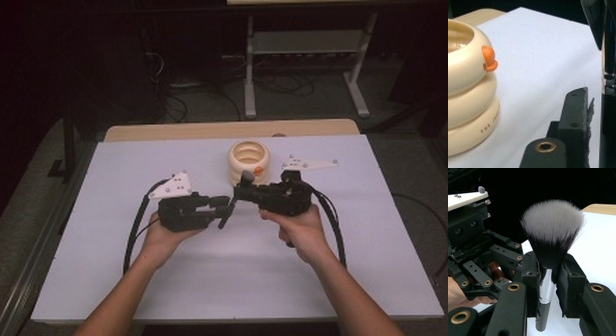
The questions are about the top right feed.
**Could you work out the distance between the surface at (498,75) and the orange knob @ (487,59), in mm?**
Straight line: 139 mm.

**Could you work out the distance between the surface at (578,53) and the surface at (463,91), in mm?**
Straight line: 243 mm.

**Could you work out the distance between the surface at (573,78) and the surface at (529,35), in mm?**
Straight line: 154 mm.

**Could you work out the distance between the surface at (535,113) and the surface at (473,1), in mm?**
Straight line: 1241 mm.

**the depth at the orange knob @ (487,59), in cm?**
It's about 22.2 cm away.

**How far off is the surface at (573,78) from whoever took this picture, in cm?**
I'd say 35.2 cm.

